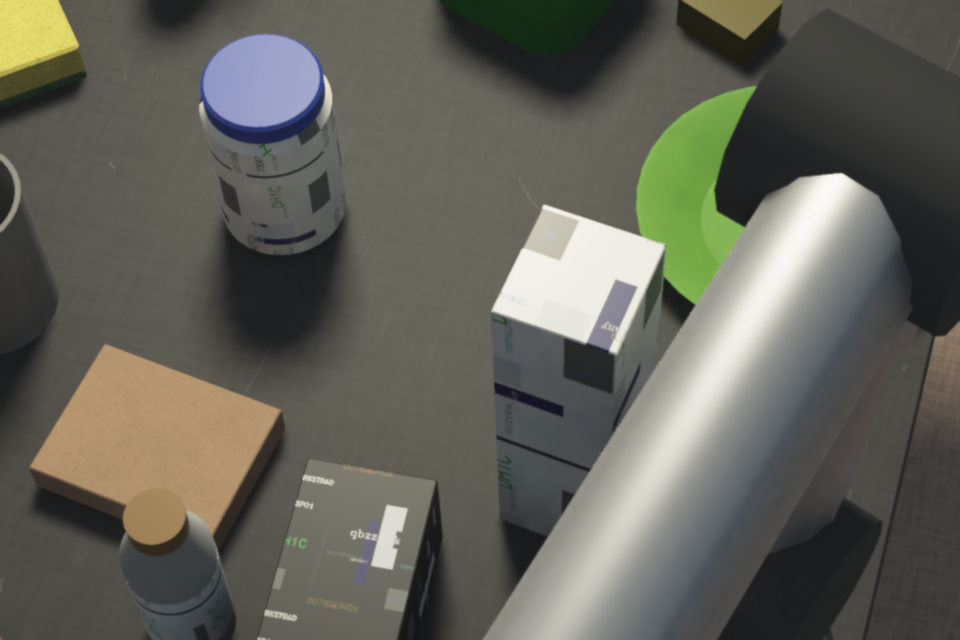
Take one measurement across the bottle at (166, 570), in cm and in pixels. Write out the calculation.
Actual size: about 4.6 cm
Endpoints: (127, 583), (218, 555)
Size in the image = sqrt((218 - 127)^2 + (583 - 555)^2) = 95 px
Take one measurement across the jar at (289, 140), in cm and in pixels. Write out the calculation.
Actual size: about 7.1 cm
Endpoints: (210, 156), (336, 131)
Size in the image = sqrt((336 - 210)^2 + (156 - 131)^2) = 128 px
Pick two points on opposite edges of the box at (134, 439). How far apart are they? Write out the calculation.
Actual size: about 11.4 cm
Endpoints: (63, 413), (254, 484)
Size in the image = sqrt((254 - 63)^2 + (484 - 413)^2) = 204 px
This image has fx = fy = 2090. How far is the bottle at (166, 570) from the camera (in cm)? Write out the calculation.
Distance = focal length * actual size / size in the image = 2090 * 4.6 / 95 = 101.2 cm
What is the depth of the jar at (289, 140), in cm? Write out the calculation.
Distance = focal length * actual size / size in the image = 2090 * 7.1 / 128 = 115.9 cm
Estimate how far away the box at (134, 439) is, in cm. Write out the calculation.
Distance = focal length * actual size / size in the image = 2090 * 11.4 / 204 = 116.8 cm
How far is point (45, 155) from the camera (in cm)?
127.0
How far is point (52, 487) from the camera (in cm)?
114.2
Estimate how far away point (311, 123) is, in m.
1.143
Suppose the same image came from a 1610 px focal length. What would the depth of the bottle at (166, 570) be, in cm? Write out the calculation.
Distance = focal length * actual size / size in the image = 1610 * 4.6 / 95 = 78.0 cm
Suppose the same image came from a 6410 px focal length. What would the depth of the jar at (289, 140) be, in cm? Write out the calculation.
Distance = focal length * actual size / size in the image = 6410 * 7.1 / 128 = 355.6 cm
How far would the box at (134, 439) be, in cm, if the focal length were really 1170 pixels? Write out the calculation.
Distance = focal length * actual size / size in the image = 1170 * 11.4 / 204 = 65.4 cm
